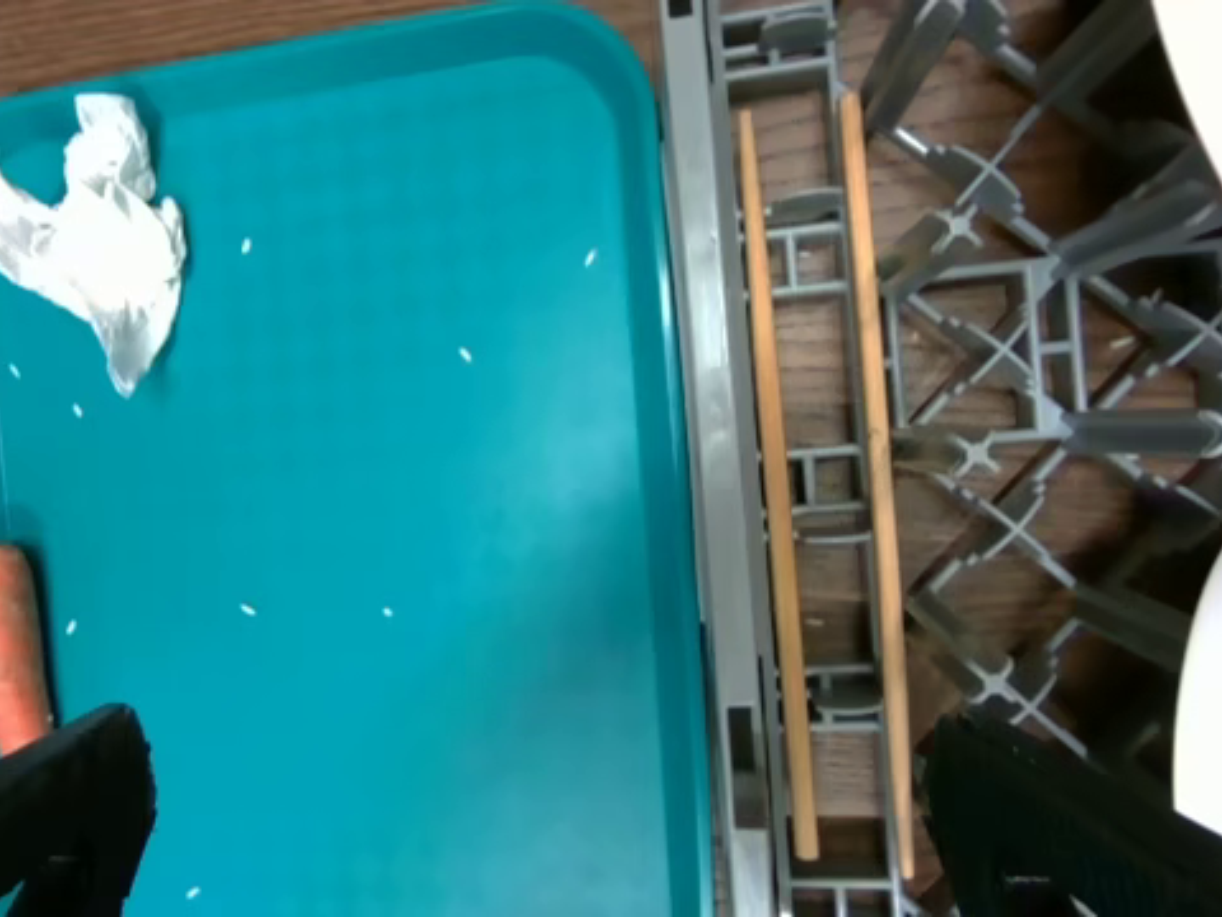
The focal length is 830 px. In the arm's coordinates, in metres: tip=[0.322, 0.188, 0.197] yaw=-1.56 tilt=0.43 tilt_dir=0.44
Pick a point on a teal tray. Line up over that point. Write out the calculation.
Teal tray: at (426, 729)
Where the gripper would land: (650, 534)
Gap right in the picture ≈ -0.083 m
Gap up in the picture ≈ -0.077 m
Picture right, in the arm's axes = (cos(yaw), sin(yaw)) = (cos(-1.56), sin(-1.56)) = (0.011, -1.000)
Picture up, in the arm's axes = (-sin(yaw), cos(yaw)) = (1.000, 0.011)
Move = gap right × picture right + gap up × picture up = -0.083 × (0.011, -1.000) + (-0.077) × (1.000, 0.011) = (-0.078, 0.082) m
Target = tip + move = (0.322, 0.188) + (-0.078, 0.082) = (0.244, 0.270) m
Distance to move = √((-0.078)² + 0.082²) = 0.113 m
Already lined up (within 0.02 m)? 0.113 ≥ 0.02, so no
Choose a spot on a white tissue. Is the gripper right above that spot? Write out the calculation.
White tissue: at (92, 250)
Where the gripper would land: (650, 534)
Gap right in the picture ≈ -0.204 m
Gap up in the picture ≈ 0.101 m
Picture right, in the arm's axes = (cos(yaw), sin(yaw)) = (cos(-1.56), sin(-1.56)) = (0.011, -1.000)
Picture up, in the arm's axes = (-sin(yaw), cos(yaw)) = (1.000, 0.011)
Move = gap right × picture right + gap up × picture up = -0.204 × (0.011, -1.000) + 0.101 × (1.000, 0.011) = (0.099, 0.205) m
Target = tip + move = (0.322, 0.188) + (0.099, 0.205) = (0.421, 0.393) m
Distance to move = √(0.099² + 0.205²) = 0.228 m
Lined up (within 0.02 m)? 0.228 ≥ 0.02, so no
